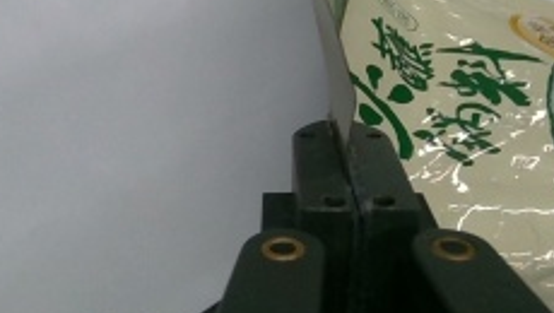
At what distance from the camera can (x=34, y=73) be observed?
0.158 metres

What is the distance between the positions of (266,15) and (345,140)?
87 millimetres

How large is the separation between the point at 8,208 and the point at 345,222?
10.0 centimetres

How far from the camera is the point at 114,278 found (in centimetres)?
13.3

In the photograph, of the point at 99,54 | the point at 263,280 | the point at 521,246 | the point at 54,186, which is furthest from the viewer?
the point at 99,54

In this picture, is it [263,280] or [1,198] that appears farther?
[1,198]

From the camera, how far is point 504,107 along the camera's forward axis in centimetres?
15.2

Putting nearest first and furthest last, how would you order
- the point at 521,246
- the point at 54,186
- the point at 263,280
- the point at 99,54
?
the point at 263,280 → the point at 521,246 → the point at 54,186 → the point at 99,54

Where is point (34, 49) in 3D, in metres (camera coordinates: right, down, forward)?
(-0.076, -0.034, 0.163)

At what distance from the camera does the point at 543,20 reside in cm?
17.6

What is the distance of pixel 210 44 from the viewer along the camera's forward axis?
0.168 m

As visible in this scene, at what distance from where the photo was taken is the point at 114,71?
0.528 feet

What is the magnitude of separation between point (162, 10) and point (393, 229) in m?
0.124

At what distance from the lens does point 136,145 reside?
15.0 cm

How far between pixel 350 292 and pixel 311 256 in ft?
0.049

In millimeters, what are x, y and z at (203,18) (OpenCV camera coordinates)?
(-24, -46, 173)

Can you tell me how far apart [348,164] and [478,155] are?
0.206ft

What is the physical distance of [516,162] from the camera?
140mm

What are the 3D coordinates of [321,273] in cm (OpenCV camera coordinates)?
(0.6, 1.5, 6.9)

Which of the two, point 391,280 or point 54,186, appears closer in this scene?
point 391,280

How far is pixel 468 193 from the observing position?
133 millimetres

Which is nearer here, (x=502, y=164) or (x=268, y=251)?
(x=268, y=251)

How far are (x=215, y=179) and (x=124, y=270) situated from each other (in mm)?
34
